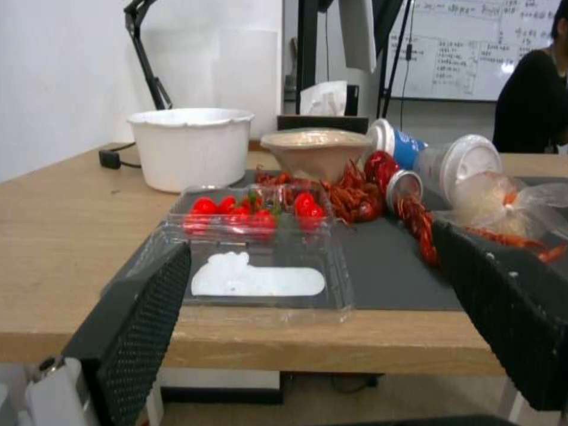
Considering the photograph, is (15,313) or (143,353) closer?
(143,353)

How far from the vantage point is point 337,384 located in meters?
1.144

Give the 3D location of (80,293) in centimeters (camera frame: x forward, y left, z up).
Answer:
(26.0, 18.2, -5.4)

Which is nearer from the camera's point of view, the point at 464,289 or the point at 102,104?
the point at 464,289

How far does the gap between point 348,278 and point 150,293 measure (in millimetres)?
201

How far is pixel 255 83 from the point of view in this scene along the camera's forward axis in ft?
2.456

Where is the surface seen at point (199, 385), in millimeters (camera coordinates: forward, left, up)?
(1050, 302, -470)

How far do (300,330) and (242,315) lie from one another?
4.9cm

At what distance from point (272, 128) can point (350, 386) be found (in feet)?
2.684

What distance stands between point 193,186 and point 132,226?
11.6 cm

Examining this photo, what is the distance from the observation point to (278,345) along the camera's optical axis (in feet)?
0.712

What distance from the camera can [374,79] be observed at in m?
2.659

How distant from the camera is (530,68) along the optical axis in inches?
61.73

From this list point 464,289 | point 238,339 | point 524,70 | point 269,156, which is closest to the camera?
point 464,289

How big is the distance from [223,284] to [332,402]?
975 millimetres

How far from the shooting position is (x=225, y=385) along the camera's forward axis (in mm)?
1049

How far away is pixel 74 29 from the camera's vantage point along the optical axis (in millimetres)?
762

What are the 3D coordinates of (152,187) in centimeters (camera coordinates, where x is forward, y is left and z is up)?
(50.1, 22.4, 3.3)

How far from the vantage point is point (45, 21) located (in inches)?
29.85

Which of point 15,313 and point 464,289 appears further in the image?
point 15,313

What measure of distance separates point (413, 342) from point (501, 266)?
0.153 metres

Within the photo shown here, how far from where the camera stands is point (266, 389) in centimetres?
105.4

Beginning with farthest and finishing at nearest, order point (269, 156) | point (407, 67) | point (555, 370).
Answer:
point (407, 67)
point (269, 156)
point (555, 370)
